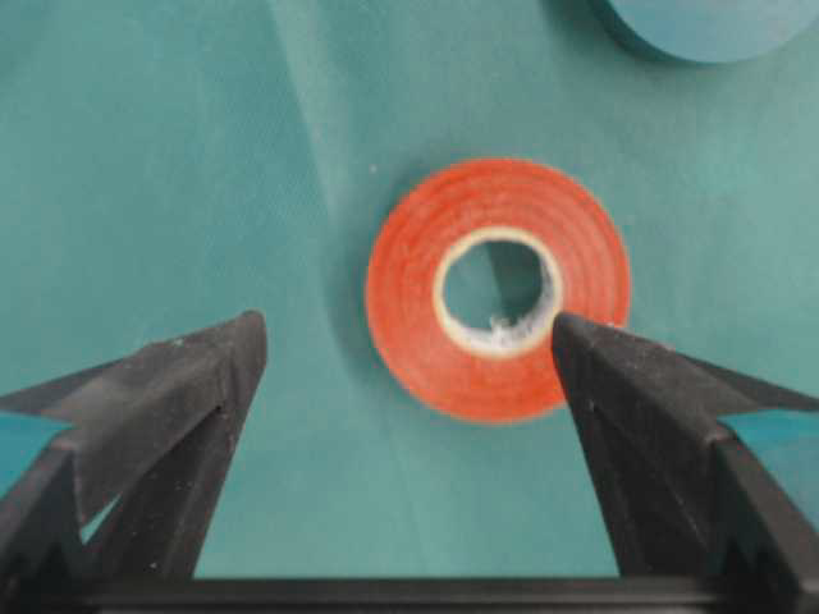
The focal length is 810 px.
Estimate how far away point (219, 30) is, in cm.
23.3
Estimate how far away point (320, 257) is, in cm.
24.4
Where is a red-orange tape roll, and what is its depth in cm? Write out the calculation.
Location: (470, 374)
Edge pixels: (409, 390), (575, 183)
Size in the image = sqrt((575 - 409)^2 + (390 - 183)^2) = 265 px
Real size: about 7.3 cm
Depth = focal length * real size / size in the image = 810 * 7.3 / 265 = 22.3 cm
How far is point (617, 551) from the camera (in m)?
0.13
